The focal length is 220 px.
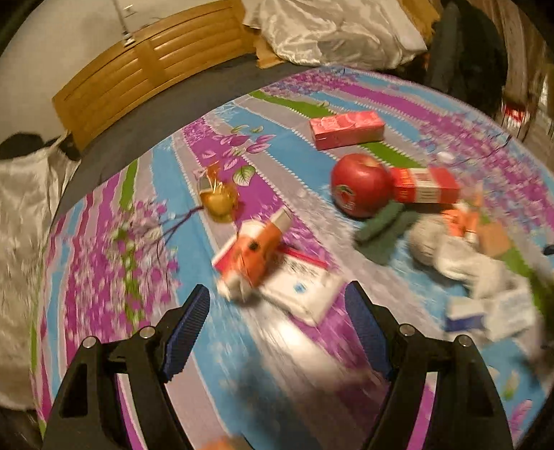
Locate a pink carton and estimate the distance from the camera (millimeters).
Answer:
[347,129], 342 millimeters

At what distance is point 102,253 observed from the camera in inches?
13.30

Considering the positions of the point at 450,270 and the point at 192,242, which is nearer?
the point at 450,270

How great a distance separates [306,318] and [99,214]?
21.83 inches

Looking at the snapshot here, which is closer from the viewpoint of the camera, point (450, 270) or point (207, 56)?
point (450, 270)

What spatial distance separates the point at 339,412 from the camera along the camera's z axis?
13.7 centimetres

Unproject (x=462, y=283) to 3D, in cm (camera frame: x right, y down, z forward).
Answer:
(20.8, 6.4, 17.5)

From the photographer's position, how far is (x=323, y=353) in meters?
0.177

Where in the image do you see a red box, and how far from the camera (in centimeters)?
(424,184), 21.2 centimeters

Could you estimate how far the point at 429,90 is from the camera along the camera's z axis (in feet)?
1.536

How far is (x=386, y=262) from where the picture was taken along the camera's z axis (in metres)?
0.219

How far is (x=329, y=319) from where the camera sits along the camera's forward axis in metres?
0.197

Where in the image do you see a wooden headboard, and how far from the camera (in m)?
(150,63), 0.978 m

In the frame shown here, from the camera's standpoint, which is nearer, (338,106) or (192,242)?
(192,242)

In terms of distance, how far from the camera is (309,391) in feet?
0.512

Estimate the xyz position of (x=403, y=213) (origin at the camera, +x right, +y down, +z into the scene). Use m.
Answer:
(0.154, -0.015, 0.236)

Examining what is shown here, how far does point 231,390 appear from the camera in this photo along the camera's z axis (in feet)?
0.549

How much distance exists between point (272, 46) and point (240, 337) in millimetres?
1266

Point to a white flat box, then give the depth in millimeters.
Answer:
(305, 286), 204 millimeters

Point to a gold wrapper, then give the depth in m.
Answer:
(218, 201), 0.295 m

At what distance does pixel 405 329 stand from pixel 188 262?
0.274m

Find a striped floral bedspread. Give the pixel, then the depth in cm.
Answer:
[107, 253], 33.4 cm

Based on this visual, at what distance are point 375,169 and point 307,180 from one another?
0.401 ft
